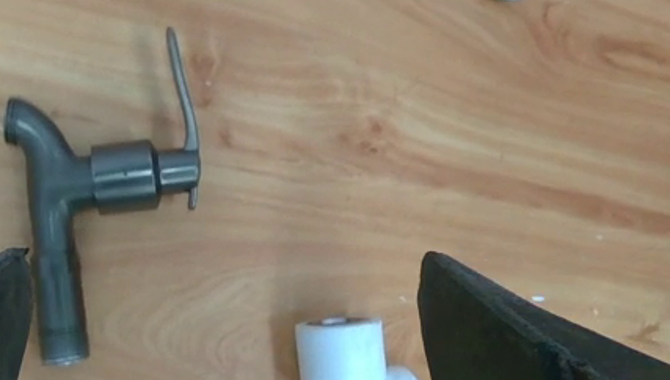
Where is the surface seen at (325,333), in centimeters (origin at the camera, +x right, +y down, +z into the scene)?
(-0.5, 5.9, 28.4)

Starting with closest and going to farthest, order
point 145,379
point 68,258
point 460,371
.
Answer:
point 460,371
point 68,258
point 145,379

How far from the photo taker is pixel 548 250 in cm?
37.9

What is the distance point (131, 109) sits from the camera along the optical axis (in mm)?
289

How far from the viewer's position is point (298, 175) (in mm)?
321

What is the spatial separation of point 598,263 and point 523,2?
0.487 ft

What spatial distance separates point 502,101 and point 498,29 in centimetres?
4.0

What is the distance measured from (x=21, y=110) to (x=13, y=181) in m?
0.032

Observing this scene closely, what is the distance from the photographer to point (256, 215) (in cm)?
30.9

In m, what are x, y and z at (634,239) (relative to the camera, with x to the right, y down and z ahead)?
(0.164, 0.027, 0.406)

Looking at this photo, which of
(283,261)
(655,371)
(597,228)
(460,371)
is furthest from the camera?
(597,228)

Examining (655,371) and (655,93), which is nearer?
(655,371)

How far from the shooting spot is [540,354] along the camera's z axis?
10.0cm

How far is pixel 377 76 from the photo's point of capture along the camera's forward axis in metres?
0.346

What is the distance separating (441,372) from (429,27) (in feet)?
0.835

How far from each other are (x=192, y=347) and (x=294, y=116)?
11.7 centimetres

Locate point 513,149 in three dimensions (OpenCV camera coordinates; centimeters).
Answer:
(9.2, -2.1, 37.7)

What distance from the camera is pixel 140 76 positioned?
0.293m

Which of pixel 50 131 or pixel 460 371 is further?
pixel 50 131

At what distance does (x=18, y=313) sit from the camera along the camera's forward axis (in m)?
0.131

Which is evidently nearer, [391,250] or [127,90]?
[127,90]

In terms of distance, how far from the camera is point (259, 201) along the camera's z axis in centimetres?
31.1

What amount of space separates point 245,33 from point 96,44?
7.0 centimetres
